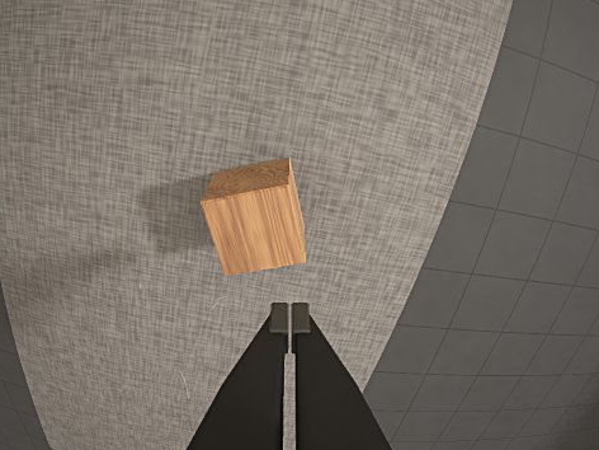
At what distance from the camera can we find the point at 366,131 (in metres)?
0.208

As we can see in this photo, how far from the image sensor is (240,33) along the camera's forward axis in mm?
185

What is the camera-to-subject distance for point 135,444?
334mm

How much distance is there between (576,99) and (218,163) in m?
0.209

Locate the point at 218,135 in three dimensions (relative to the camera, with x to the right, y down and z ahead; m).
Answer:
(-0.041, -0.046, 0.208)

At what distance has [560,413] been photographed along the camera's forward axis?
32.9cm

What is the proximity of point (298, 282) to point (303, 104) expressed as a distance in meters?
0.106

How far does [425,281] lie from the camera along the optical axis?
25.1 centimetres

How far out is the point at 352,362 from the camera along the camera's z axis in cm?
28.1

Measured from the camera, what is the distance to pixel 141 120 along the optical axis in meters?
0.203

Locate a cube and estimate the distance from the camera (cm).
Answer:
(255,218), 18.5 cm

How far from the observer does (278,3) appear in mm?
179

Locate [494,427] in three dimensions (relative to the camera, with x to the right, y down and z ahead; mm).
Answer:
(185, 189, 330)
